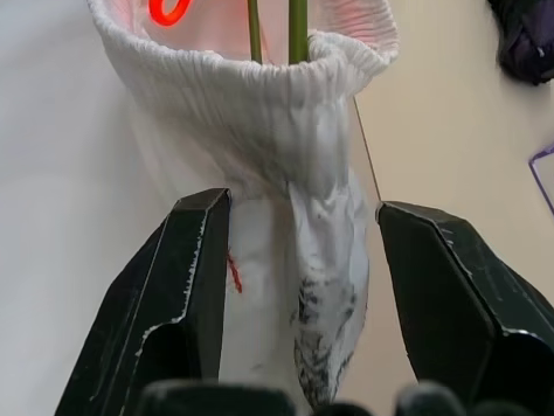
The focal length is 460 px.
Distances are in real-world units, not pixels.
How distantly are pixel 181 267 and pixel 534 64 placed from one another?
425 mm

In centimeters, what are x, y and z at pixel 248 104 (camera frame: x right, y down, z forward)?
(-0.5, -1.7, 7.6)

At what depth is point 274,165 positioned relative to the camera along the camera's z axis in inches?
3.48

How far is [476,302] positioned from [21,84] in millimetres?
213

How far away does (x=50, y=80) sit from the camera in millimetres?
212

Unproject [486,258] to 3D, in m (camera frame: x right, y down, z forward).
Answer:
(0.032, 0.008, 0.071)

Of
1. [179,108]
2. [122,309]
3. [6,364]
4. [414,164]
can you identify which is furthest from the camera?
[414,164]

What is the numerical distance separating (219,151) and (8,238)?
5.29 inches

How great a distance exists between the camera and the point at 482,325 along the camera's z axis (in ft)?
0.207

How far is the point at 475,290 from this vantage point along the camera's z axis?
2.59 inches

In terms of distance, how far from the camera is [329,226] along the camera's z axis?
86 millimetres

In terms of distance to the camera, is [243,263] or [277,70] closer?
[277,70]

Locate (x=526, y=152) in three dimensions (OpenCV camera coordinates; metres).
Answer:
(0.220, -0.049, 0.405)

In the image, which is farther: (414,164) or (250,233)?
(414,164)

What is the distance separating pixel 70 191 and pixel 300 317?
0.498ft

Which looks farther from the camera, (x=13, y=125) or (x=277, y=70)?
(x=13, y=125)

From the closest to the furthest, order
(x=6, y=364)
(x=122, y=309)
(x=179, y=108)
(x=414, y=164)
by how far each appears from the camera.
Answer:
(x=122, y=309) < (x=179, y=108) < (x=6, y=364) < (x=414, y=164)

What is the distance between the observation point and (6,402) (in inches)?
7.04

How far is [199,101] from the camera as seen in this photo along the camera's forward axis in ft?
0.267

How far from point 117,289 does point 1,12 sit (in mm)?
204

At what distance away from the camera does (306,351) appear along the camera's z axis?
0.304 ft

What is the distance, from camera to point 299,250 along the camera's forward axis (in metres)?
0.087

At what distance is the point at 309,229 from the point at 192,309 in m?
0.030
